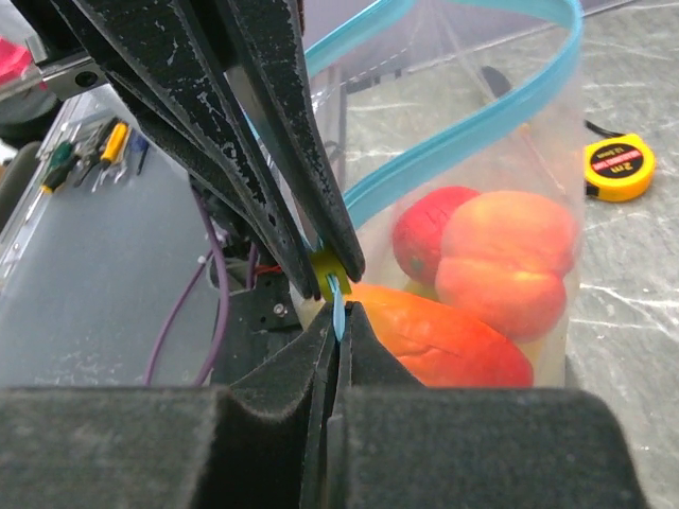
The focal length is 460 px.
1. How far from the spot at pixel column 329, row 329 is the spot at pixel column 481, row 317 in millimetres? Roughly is fine.
121
2. How far from the spot at pixel column 84, row 293 is the spot at pixel column 318, row 104 in millimetres? Roughly is fine.
383
3. How far from the spot at pixel column 97, row 374 is the spot at pixel column 514, row 481 in millimetres? Roughly is fine.
550
4. Work out whether the spot at pixel column 329, row 329 or the spot at pixel column 514, row 481 is the more distant one.
spot at pixel column 329, row 329
5. How far is the spot at pixel column 97, row 374 from where the picture was taken in millimetres? Roughly is fine.
497
